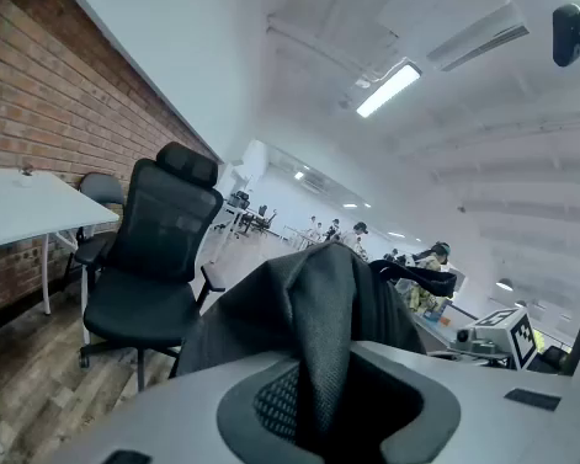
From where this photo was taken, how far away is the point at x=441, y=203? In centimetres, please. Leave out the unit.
335.3

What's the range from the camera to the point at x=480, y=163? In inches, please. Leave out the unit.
76.9

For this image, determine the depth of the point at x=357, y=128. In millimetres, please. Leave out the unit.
3165

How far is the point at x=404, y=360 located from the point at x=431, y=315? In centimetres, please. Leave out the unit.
212.8

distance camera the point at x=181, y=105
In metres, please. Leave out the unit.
1.315

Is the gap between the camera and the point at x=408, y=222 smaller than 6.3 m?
yes

